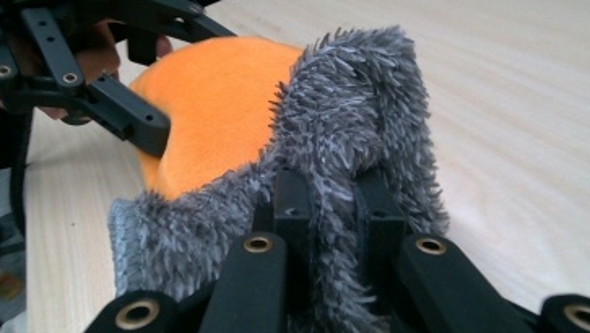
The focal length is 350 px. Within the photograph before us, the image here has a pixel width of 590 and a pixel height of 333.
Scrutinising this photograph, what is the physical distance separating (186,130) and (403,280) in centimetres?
10.7

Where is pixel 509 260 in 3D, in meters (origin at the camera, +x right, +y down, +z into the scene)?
(0.104, 0.046, 0.172)

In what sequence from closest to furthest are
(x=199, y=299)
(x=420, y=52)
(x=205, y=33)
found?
(x=199, y=299), (x=205, y=33), (x=420, y=52)

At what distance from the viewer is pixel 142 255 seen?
0.090 metres

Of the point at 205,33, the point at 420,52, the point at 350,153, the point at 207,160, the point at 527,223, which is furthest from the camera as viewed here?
the point at 420,52

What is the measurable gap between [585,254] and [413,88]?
143 millimetres

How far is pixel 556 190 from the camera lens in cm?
19.5

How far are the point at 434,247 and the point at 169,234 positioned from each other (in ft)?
0.213

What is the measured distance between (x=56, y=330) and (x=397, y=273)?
0.201 meters

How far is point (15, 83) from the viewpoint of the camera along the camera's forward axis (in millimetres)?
168

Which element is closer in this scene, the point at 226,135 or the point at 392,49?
the point at 392,49

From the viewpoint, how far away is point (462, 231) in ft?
0.616

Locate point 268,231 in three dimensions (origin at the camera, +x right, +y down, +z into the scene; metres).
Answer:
(-0.006, 0.015, 0.080)

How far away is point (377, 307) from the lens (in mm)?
77

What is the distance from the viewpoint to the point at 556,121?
23.1cm

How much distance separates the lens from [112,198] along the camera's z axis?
0.253 m

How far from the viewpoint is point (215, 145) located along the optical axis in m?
0.128

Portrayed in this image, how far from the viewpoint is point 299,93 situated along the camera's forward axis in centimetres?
9.6

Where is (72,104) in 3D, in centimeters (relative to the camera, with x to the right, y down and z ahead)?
(-11.3, -3.1, 17.6)

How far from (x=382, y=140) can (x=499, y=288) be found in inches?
4.64

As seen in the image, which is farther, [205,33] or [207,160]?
[205,33]

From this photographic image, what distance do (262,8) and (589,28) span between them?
0.349 meters

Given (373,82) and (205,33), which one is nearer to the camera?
(373,82)
